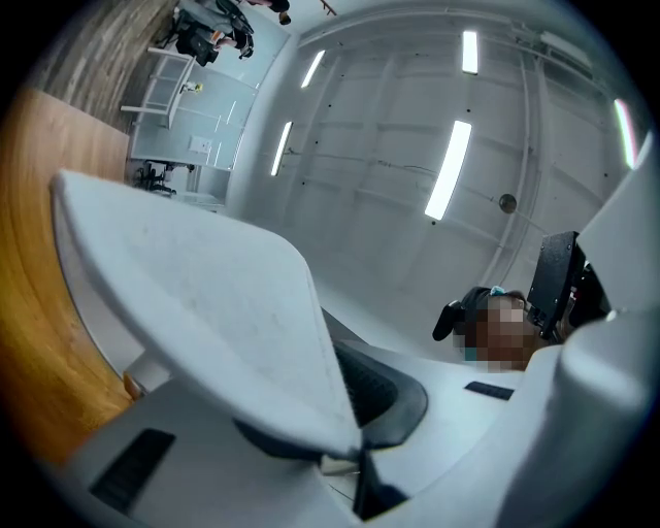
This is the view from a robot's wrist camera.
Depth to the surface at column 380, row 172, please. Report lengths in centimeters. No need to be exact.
240 cm

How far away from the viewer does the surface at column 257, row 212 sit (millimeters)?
4036 mm

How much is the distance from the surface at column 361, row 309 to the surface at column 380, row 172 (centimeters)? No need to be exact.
227 cm

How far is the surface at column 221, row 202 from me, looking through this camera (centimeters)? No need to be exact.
342 cm

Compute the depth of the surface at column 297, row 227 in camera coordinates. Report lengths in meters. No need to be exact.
3.64 m

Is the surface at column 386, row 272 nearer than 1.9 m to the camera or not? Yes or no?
No

